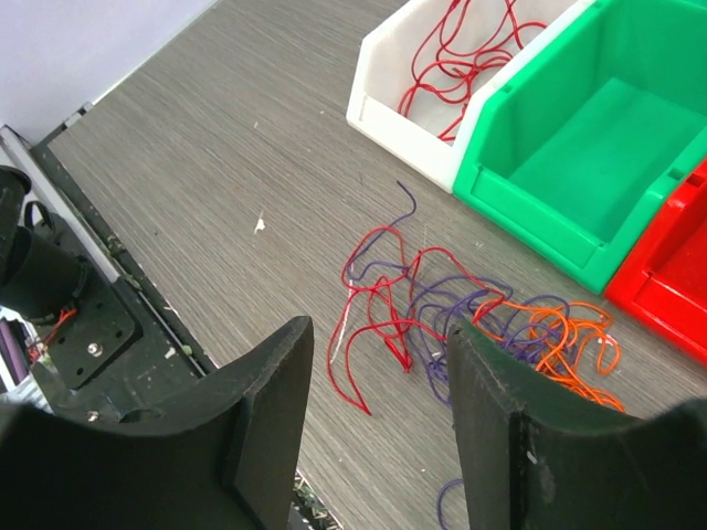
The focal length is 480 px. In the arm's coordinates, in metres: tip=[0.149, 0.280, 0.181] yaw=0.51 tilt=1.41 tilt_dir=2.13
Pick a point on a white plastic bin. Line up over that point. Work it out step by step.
White plastic bin: pixel (407, 135)
Going straight down, the gripper lands at: (455, 436)
Offset right in the picture ~ -0.013 m
Offset up in the picture ~ 0.207 m
Picture right, in the arm's axes = (cos(yaw), sin(yaw)) = (cos(0.51), sin(0.51)) = (0.873, 0.488)
Picture up, in the arm's axes = (-sin(yaw), cos(yaw)) = (-0.488, 0.873)
Move = offset right * picture right + offset up * picture up = -0.013 * (0.873, 0.488) + 0.207 * (-0.488, 0.873) = (-0.112, 0.174) m
New position = tip + move = (0.149, 0.280) + (-0.112, 0.174) = (0.037, 0.454) m
Distance to move = sqrt((-0.112)**2 + 0.174**2) = 0.207 m
Lined up before moving (within 0.02 m)? 0.207 >= 0.02, so no
